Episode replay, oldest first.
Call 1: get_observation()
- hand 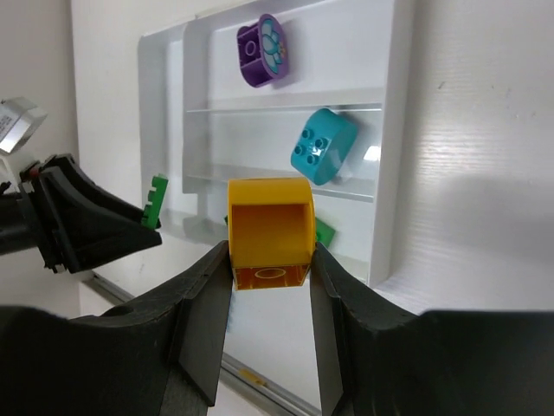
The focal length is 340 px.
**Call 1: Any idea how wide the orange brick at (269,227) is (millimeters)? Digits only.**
33

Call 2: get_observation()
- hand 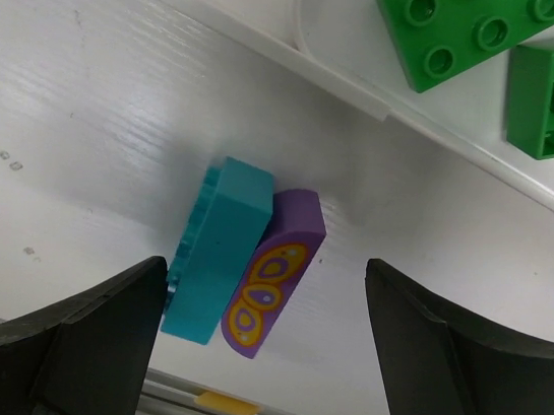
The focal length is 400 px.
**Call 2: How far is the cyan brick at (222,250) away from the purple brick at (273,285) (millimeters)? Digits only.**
23

